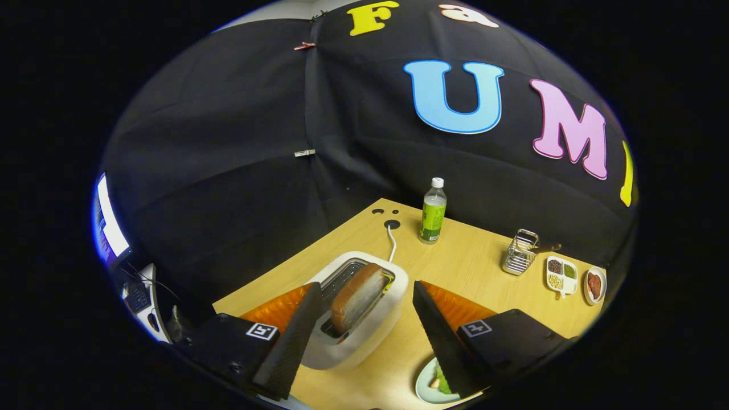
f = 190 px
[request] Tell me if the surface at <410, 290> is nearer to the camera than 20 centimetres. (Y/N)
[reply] N
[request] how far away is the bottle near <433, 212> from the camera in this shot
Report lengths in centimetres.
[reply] 47.5 centimetres or so.
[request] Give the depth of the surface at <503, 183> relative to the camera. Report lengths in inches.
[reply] It's 19.2 inches away.
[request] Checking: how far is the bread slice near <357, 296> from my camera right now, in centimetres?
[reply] Roughly 16.8 centimetres.
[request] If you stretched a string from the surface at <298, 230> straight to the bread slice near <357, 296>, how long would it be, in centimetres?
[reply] Best guess: 74.0 centimetres.
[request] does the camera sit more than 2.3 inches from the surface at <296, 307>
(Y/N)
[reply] Y
